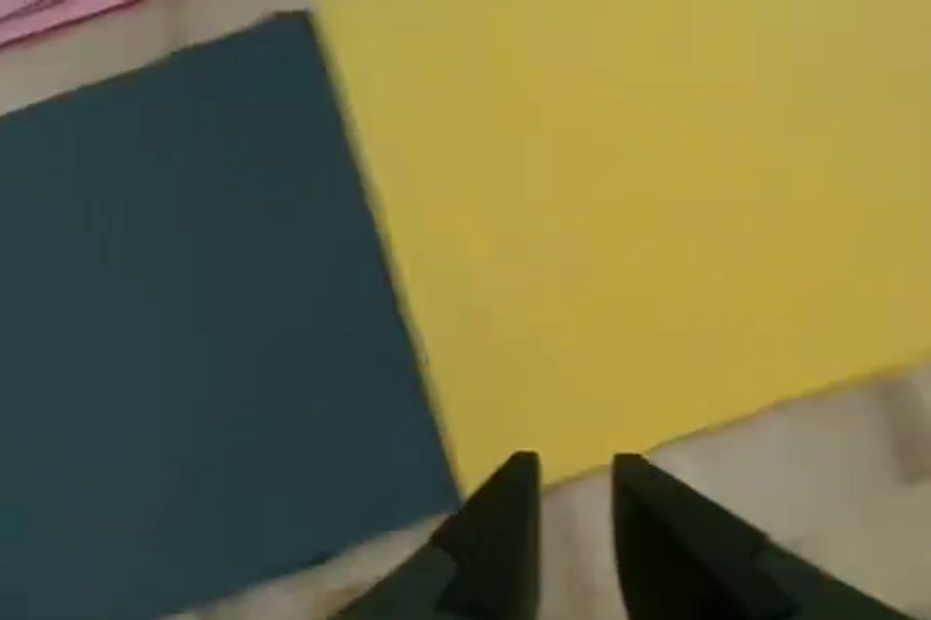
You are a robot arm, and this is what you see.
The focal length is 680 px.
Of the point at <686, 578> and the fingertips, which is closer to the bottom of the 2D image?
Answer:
the point at <686, 578>
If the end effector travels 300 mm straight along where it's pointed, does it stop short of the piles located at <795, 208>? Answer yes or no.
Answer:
no
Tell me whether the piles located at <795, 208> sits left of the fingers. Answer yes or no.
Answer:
no
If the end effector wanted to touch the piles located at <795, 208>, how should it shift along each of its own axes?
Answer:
right 88 mm / up 27 mm / forward 157 mm
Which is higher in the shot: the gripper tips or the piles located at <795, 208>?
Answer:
the piles located at <795, 208>
